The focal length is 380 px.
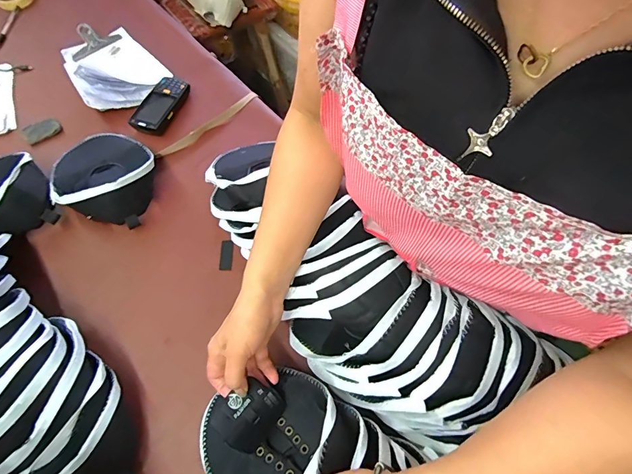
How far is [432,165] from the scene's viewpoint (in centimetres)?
23.3

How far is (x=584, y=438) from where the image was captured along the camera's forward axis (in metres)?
0.284

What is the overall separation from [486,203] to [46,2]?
3.879 feet

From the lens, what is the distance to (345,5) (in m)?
0.245

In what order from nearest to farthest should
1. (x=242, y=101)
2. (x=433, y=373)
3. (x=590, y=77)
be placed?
(x=590, y=77) → (x=433, y=373) → (x=242, y=101)

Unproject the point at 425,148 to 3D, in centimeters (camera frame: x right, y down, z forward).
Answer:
(6.6, -5.3, 22.7)

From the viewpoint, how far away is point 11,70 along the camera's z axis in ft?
2.688

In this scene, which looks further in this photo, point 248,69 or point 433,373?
point 248,69

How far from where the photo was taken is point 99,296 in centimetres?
61.3

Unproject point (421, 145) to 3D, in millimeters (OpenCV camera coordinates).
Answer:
(63, -55, 227)

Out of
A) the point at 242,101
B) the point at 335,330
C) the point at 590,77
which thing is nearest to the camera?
the point at 590,77

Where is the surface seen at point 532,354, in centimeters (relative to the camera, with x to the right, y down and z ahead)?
(24.8, 13.5, 43.5)

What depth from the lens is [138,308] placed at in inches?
24.93

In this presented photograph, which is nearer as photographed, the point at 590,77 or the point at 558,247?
the point at 590,77

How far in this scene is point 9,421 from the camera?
0.403m

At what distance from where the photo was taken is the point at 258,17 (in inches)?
48.94

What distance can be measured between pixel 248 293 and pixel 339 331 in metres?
0.153

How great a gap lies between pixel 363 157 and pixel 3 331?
46.3cm

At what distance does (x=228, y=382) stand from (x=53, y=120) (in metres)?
0.675

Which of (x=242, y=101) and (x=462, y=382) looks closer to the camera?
(x=462, y=382)

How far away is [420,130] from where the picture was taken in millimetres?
226

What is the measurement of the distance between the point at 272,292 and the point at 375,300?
12.3cm

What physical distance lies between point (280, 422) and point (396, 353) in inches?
6.93
